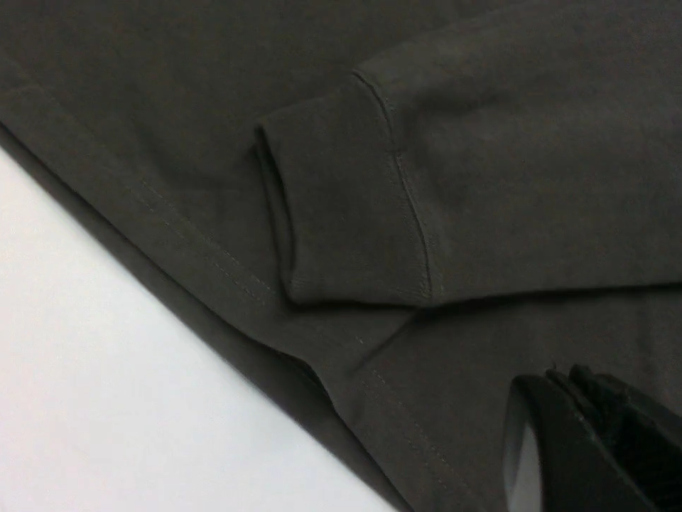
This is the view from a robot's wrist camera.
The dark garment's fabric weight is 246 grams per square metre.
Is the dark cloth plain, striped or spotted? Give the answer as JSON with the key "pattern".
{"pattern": "plain"}

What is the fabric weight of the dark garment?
The dark garment's fabric weight is 246 grams per square metre.

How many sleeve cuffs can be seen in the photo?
One sleeve cuff can be seen.

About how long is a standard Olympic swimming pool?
50 metres

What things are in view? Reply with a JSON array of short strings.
["dark long-sleeved garment", "white surface", "black gripper part"]

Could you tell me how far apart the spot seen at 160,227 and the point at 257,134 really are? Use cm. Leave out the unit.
5.8

